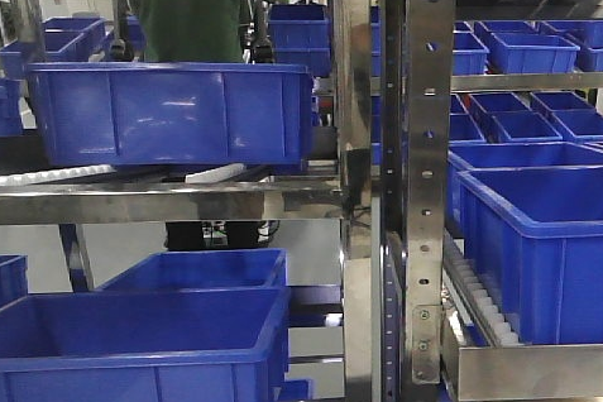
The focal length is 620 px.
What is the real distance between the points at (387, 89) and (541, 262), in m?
0.804
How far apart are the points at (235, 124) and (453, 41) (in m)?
0.534
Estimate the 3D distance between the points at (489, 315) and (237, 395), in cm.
37.8
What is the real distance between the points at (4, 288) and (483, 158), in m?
1.173
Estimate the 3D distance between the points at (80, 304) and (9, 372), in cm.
34.9
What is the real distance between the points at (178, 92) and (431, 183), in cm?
57.3
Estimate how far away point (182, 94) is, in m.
1.094
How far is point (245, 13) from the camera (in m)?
2.680
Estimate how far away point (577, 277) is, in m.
0.726
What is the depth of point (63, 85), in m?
1.075
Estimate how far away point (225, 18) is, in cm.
249.0
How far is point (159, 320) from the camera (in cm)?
114.0
